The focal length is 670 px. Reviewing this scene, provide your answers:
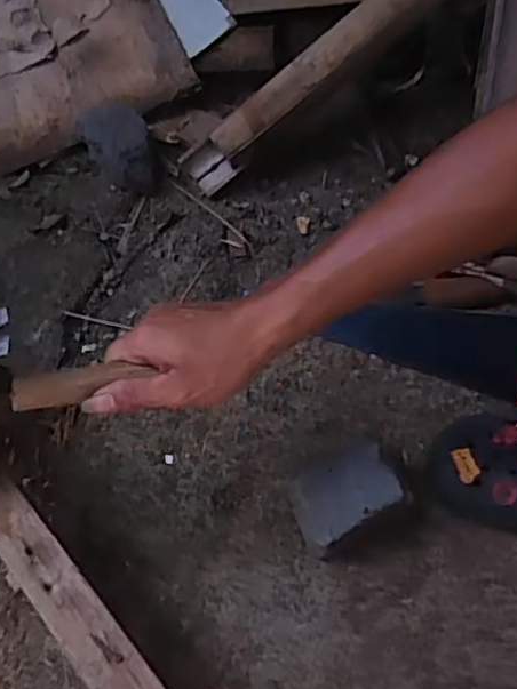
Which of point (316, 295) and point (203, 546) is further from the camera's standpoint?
point (203, 546)

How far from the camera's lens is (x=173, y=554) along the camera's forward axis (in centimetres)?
63.6

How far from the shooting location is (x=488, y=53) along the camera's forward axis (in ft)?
2.405

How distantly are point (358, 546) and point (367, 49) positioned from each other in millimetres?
549

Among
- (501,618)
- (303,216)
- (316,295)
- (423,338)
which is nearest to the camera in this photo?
(316,295)

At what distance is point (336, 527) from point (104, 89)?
2.041 ft

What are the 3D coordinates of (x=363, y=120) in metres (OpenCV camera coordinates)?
(0.140, -0.302, 0.870)

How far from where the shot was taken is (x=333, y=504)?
598 mm

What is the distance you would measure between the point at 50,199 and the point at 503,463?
0.596m

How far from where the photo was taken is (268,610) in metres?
0.621

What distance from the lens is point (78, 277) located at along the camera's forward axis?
78.0 cm

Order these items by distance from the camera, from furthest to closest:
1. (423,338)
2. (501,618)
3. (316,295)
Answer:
1. (423,338)
2. (501,618)
3. (316,295)

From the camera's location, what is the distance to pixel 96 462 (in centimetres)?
67.4

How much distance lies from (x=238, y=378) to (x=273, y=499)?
25.1cm

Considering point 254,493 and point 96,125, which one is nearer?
point 254,493

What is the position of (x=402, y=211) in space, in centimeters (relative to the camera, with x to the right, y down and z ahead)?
(9.0, -8.4, 41.4)

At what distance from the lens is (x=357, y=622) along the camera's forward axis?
2.034 ft

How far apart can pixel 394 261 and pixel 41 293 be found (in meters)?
0.486

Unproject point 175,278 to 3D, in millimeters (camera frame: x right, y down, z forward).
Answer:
(-98, -80, 777)

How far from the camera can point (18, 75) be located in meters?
0.846

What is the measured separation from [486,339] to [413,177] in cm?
36.7

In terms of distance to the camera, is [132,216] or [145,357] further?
[132,216]

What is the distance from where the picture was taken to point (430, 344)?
73.4 cm
